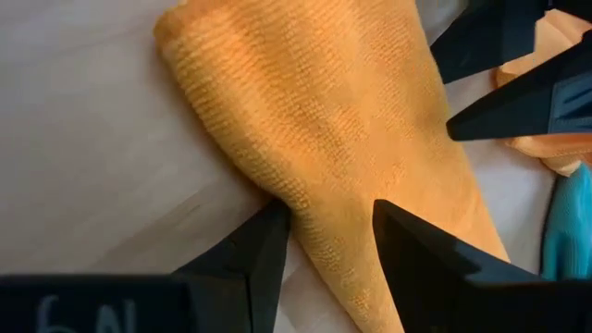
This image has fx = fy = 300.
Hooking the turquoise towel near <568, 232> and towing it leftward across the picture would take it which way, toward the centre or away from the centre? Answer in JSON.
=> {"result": "toward the centre"}
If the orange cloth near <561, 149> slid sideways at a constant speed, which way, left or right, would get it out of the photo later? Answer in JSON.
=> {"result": "left"}
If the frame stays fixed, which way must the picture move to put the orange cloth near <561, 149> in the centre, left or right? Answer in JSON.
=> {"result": "left"}
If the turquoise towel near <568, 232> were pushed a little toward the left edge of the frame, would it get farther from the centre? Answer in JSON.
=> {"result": "no"}
